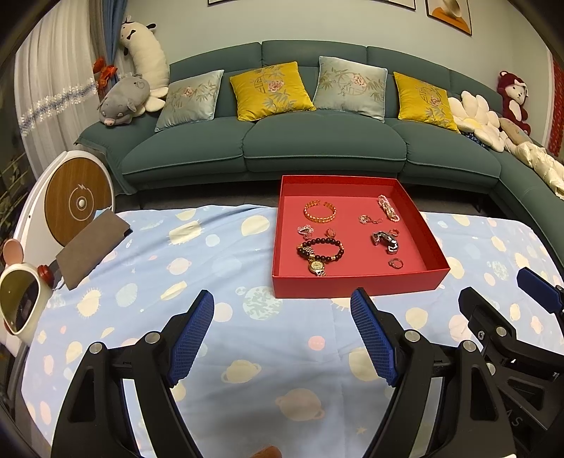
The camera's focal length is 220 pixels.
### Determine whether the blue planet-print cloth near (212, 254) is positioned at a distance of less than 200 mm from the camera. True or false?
False

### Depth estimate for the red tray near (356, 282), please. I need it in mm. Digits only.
241

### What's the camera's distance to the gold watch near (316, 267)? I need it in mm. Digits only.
298

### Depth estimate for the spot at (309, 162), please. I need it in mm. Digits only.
831

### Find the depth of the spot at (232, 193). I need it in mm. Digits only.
1187

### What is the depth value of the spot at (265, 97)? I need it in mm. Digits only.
978

